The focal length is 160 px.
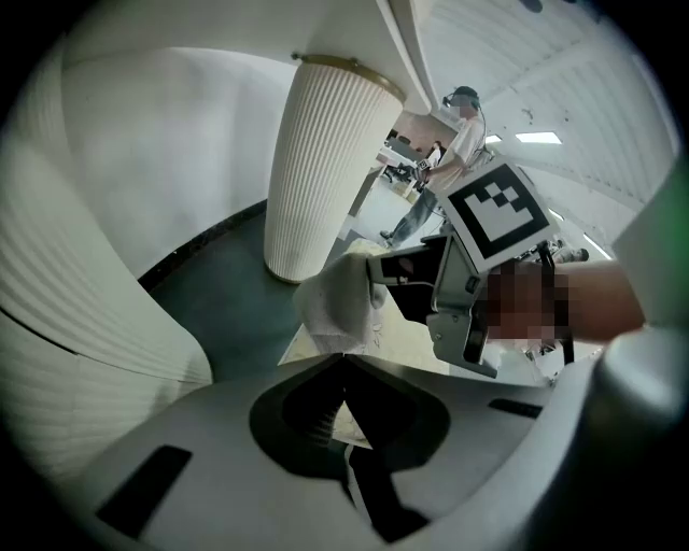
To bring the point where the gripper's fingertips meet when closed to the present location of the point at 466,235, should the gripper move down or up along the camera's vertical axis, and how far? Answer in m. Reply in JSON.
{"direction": "up", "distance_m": 0.080}

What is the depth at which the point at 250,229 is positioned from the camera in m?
0.788

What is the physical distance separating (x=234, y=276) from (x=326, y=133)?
625 mm

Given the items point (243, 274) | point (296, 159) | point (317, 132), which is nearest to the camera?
point (317, 132)

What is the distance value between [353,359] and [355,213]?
74.46 inches

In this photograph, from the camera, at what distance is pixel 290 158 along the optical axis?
1.102 ft

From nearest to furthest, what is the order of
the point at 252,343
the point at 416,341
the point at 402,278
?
the point at 402,278
the point at 416,341
the point at 252,343

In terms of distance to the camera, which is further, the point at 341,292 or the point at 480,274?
the point at 341,292

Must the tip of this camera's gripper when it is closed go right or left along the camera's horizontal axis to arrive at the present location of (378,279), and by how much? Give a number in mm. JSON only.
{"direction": "right", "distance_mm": 29}

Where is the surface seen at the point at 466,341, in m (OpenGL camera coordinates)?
(0.101, -0.054, -0.109)

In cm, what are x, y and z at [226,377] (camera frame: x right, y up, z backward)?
(-38.0, -33.0, -41.0)

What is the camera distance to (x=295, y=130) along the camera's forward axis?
0.939 ft

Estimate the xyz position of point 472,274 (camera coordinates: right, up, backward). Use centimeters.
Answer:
(8.5, 0.1, -9.2)

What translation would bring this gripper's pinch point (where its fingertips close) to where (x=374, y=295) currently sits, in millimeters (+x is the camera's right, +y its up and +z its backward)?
(28, 30, -80)

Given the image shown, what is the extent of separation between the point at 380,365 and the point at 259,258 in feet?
2.506

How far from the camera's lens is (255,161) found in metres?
0.607

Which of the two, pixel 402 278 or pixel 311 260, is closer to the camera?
pixel 402 278

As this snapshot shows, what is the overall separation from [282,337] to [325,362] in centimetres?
54.8

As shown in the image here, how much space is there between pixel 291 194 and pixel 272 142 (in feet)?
1.645

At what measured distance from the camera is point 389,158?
3.977 ft

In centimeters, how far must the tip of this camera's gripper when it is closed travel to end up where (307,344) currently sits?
9.3

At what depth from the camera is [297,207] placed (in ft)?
1.404

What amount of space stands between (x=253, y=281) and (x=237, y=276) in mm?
75

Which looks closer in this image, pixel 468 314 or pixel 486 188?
pixel 486 188

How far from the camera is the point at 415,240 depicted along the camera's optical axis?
2268 mm

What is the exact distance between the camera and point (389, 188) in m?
3.438

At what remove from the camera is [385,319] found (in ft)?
0.764
